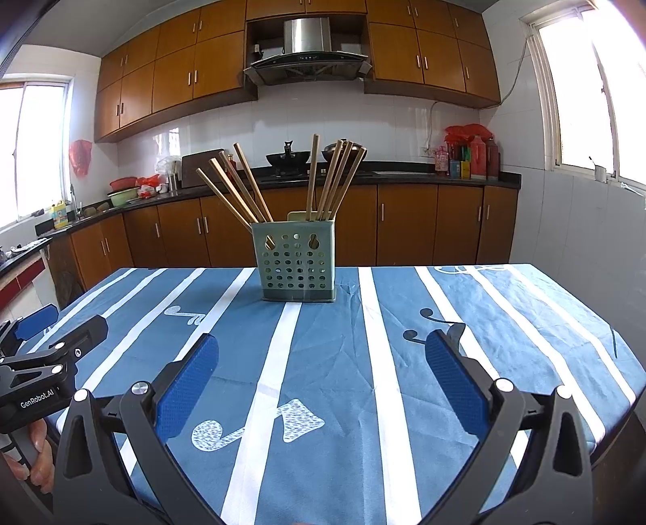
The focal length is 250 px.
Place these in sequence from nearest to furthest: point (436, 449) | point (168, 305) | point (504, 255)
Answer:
point (436, 449) < point (168, 305) < point (504, 255)

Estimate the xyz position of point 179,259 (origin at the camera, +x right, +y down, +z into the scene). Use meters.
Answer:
(-1.052, -0.018, 1.606)

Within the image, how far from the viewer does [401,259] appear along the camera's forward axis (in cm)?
161.9

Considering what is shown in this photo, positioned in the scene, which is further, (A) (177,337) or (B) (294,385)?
(A) (177,337)

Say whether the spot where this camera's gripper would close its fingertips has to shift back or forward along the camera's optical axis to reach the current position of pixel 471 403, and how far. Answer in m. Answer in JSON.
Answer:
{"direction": "back", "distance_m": 0.065}

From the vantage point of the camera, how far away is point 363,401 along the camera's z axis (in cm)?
23.0

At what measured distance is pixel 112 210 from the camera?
1370mm

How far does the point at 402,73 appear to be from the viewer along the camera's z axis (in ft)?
4.331

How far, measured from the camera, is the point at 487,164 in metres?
1.541

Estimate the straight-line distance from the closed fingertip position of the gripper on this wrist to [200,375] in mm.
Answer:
68

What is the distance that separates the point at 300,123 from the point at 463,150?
136.9 cm

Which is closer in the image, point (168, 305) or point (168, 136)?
point (168, 305)

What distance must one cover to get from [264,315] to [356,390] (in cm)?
20.3

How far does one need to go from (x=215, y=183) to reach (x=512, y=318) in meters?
2.078

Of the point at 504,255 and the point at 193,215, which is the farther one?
the point at 504,255

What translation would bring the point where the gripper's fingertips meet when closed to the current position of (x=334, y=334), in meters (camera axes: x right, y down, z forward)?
(0.015, 0.065, 0.211)

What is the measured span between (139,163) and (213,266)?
149.9 centimetres

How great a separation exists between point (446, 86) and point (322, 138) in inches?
43.02

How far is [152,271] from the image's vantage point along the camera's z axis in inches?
22.05

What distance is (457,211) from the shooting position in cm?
148.7

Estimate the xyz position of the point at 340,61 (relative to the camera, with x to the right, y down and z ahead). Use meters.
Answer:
(0.118, -1.339, 1.259)

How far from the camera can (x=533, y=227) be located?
1.292 meters

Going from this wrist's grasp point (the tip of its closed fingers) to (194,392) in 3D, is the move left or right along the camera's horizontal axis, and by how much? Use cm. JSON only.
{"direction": "left", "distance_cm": 5.4}

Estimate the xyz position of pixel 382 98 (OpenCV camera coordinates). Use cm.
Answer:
(49.2, -135.9, 170.3)

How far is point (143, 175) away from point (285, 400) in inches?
102.51

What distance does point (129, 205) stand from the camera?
1495 mm

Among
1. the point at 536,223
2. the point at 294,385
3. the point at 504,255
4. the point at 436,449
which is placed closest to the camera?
the point at 436,449
